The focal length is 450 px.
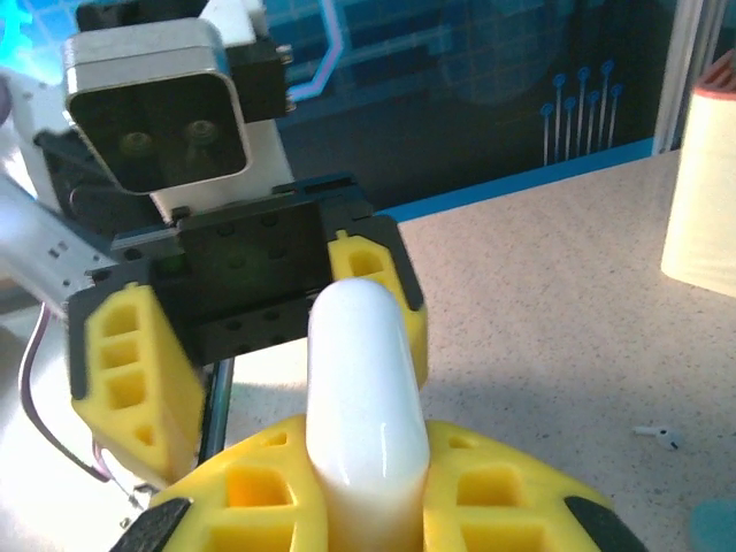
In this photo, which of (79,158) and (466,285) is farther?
(466,285)

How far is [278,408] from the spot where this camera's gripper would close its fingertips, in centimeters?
40.0

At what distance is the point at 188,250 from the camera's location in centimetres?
16.4

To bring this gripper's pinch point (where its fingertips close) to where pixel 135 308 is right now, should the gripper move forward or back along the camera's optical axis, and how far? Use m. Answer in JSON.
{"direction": "forward", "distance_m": 0.048}

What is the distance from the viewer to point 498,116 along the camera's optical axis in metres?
0.688

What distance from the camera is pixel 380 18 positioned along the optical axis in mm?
584

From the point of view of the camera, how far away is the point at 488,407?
41.8 cm

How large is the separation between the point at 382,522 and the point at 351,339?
32 millimetres

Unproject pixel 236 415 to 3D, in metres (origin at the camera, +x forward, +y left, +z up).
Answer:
(0.474, 0.141, -0.143)

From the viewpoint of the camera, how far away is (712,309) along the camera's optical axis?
1.463 feet

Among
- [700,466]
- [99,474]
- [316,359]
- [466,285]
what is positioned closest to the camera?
[316,359]

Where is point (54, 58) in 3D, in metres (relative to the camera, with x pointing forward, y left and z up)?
(0.555, 0.392, 0.277)

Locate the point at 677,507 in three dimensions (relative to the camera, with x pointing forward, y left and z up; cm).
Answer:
(32.2, -22.3, -16.4)

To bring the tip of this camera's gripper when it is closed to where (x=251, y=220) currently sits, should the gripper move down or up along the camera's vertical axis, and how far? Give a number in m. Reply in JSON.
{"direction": "up", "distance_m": 0.057}

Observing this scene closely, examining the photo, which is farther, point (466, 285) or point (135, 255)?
point (466, 285)

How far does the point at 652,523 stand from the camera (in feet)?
1.043

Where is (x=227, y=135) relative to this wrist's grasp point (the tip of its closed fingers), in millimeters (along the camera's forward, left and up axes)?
(40, 44, 78)

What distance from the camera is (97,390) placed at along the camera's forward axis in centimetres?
12.6

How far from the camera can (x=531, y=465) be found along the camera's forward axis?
70 mm

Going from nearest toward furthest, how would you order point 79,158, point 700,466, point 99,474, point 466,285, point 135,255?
point 135,255
point 79,158
point 700,466
point 99,474
point 466,285

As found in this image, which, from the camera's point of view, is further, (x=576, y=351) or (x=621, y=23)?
(x=621, y=23)

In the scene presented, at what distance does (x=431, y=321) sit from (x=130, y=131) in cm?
43.0

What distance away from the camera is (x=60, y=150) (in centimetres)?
24.7

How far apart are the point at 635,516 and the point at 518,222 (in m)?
0.397

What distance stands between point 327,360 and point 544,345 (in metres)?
0.422

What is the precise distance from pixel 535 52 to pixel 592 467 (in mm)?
556

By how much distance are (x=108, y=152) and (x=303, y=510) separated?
0.114 m
